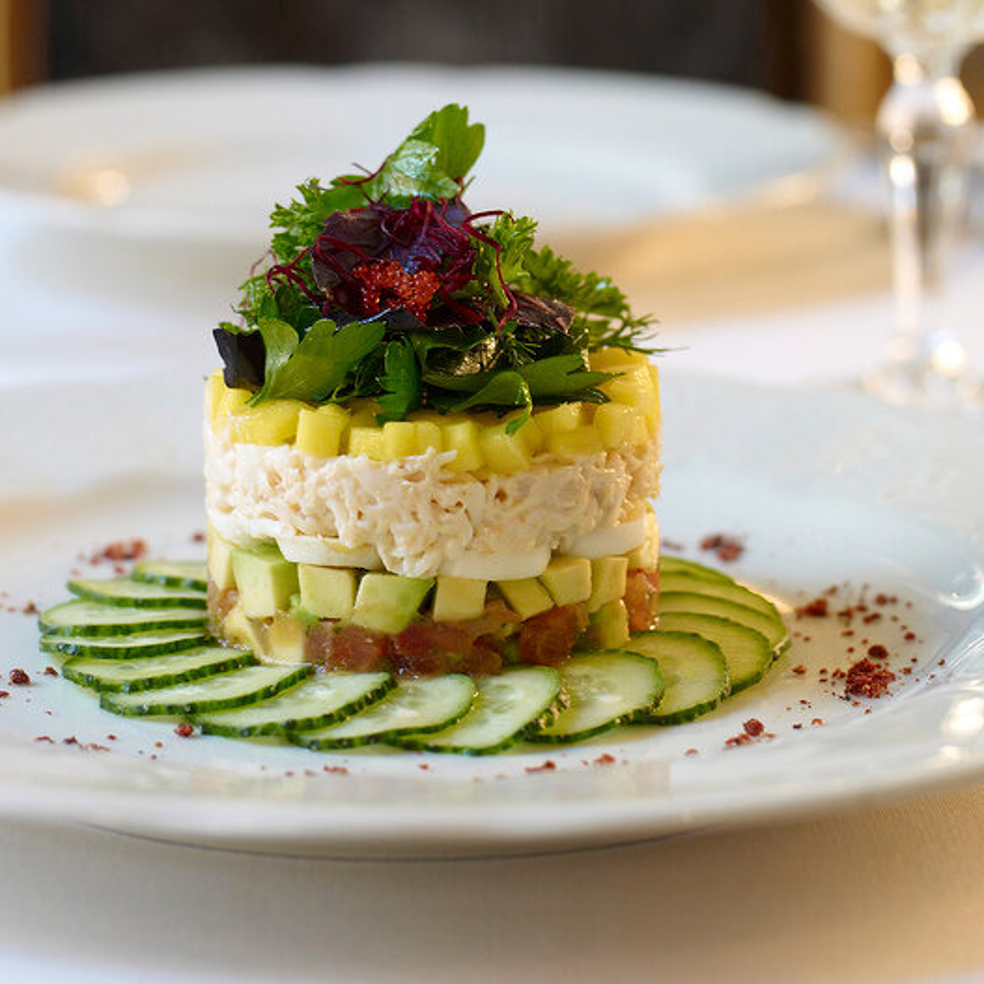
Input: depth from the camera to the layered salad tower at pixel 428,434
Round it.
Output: 0.71 meters
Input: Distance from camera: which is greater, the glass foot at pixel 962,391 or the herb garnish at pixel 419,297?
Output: the glass foot
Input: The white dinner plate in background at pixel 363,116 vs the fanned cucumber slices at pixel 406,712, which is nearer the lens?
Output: the fanned cucumber slices
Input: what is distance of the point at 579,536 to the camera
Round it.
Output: 0.72 meters
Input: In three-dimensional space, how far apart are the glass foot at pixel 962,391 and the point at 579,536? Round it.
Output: 0.22 meters
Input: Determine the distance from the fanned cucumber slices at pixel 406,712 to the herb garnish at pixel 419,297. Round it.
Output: 0.08 meters
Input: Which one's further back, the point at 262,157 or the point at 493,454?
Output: the point at 262,157
